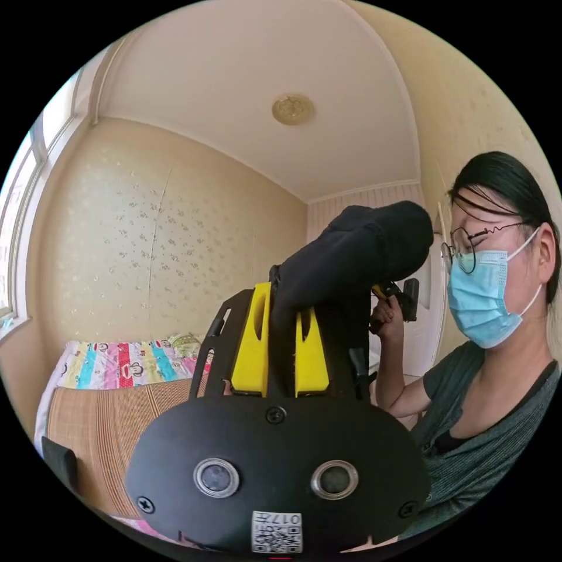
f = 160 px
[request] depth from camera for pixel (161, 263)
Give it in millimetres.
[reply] 1328 millimetres
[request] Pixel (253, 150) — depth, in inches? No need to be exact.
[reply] 64 inches
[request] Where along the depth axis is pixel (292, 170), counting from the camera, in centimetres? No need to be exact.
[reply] 205 centimetres
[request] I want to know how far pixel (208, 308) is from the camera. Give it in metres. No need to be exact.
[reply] 1.70 metres
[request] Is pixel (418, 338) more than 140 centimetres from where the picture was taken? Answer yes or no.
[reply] Yes
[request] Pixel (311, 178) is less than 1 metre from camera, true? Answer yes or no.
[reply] No
